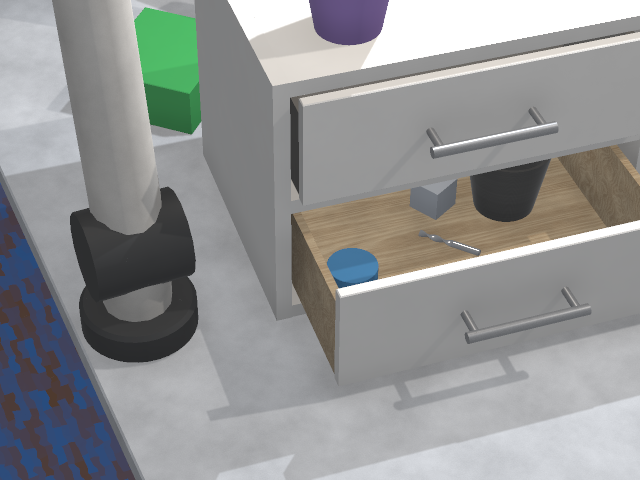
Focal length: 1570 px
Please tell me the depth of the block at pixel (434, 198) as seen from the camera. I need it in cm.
Depth: 160 cm.
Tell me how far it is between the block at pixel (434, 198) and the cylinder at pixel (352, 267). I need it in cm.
My estimate is 13 cm.
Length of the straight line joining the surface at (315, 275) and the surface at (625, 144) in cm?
~36 cm
